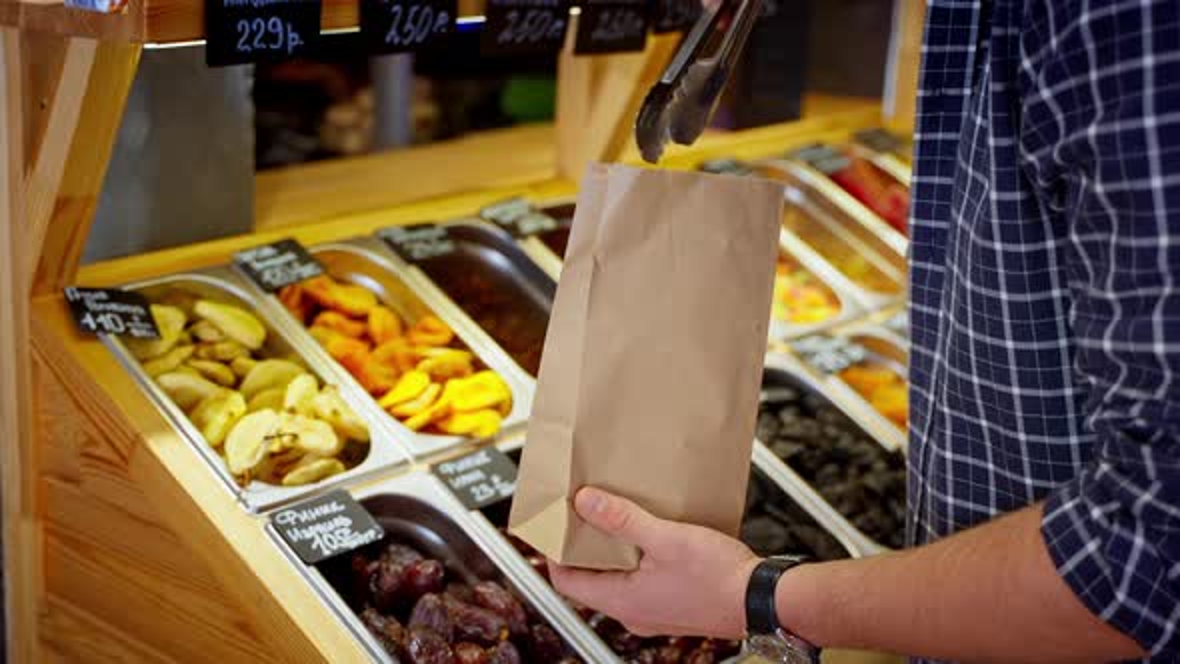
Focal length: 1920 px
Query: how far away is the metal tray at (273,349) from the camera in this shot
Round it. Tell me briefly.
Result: Relative to the camera, the metal tray at (273,349) sits at a depth of 156 cm.
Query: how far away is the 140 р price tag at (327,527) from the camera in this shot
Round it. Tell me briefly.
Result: Relative to the camera, the 140 р price tag at (327,527) sits at a depth of 136 cm.
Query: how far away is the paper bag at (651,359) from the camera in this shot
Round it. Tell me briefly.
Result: Relative to the camera, the paper bag at (651,359) sits at a depth of 110 cm.
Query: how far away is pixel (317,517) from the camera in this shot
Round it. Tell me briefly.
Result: Relative to the camera, pixel (317,517) sits at a depth of 137 cm.
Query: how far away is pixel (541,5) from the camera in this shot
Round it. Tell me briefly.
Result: Relative to the camera, pixel (541,5) sits at a depth of 147 cm.
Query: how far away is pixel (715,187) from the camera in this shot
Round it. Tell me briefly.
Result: Relative to the camera, pixel (715,187) sits at a depth of 110 cm.
